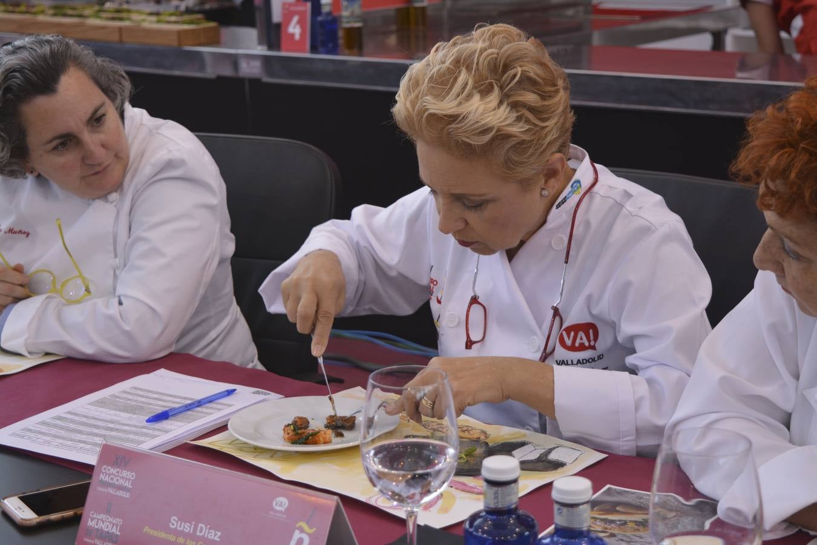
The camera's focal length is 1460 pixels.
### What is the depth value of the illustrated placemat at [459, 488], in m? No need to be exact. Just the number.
1.4

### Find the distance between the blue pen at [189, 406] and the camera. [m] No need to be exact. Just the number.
1.6

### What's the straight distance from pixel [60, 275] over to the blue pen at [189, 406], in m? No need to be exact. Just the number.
0.5

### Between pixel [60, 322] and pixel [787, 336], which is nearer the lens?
pixel [787, 336]

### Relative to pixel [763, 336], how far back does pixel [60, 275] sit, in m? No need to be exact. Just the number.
0.5

